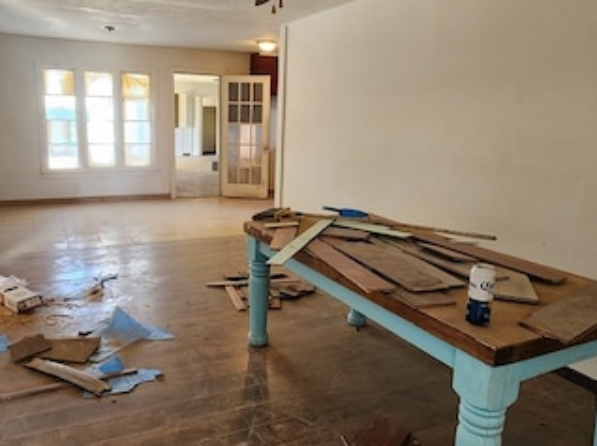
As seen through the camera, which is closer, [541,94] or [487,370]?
[487,370]

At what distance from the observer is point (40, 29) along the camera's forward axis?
583cm

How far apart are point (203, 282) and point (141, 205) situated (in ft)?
11.5

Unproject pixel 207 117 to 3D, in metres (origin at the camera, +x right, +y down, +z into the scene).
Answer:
(-2.61, -2.98, 13.72)

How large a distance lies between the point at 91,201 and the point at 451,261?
6.24 meters

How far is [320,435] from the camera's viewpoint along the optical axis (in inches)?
86.0

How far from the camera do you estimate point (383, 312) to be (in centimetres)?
177

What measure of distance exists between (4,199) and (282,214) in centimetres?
553

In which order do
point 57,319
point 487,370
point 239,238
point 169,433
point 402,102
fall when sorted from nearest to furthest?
1. point 487,370
2. point 169,433
3. point 57,319
4. point 402,102
5. point 239,238

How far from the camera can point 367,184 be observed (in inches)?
172

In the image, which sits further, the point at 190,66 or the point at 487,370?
the point at 190,66

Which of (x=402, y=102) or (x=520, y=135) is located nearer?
(x=520, y=135)

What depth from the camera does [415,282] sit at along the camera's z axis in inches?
70.6

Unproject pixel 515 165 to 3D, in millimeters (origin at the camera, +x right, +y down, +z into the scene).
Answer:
(1255, -339, 3019)

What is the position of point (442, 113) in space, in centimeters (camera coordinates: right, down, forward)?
(97, -76, 351)

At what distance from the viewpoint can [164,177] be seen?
764 cm

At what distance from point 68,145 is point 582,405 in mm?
6807

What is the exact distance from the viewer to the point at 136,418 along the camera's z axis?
7.25 feet

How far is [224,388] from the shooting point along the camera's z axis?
249 cm

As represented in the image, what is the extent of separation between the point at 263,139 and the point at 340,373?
5.65m

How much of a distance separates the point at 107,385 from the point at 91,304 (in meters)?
1.16

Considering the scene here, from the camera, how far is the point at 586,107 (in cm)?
263

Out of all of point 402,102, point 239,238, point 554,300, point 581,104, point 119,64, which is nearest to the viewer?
point 554,300
